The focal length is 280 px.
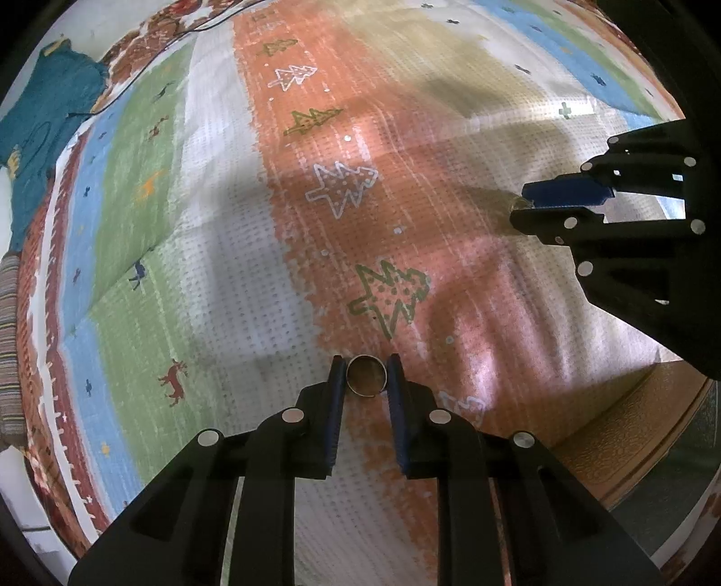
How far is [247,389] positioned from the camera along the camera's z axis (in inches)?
4.97

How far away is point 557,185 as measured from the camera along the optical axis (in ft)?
0.37

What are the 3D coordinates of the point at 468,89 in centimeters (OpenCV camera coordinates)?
(7.6, -15.2, 15.0)

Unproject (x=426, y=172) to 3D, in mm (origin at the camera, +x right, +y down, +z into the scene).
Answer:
(35, -71, 144)

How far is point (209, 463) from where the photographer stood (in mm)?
51

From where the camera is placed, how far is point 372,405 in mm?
118

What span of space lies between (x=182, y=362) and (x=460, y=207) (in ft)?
0.59

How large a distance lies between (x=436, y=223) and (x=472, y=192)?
0.03 m

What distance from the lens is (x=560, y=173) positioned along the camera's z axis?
0.14 metres

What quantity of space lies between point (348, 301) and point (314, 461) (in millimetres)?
81

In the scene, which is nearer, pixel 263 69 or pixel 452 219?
pixel 452 219

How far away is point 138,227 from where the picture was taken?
153mm

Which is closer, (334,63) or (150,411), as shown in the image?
(150,411)

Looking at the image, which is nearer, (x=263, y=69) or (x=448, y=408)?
(x=448, y=408)

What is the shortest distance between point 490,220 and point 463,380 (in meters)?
0.09

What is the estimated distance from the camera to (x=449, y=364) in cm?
12.2

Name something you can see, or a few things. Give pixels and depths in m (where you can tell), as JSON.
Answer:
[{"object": "green tree motif", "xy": [388, 295], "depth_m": 0.131}, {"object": "bedspread", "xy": [225, 252], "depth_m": 0.139}, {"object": "gold ring", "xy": [366, 376]}]

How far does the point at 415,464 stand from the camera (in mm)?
60
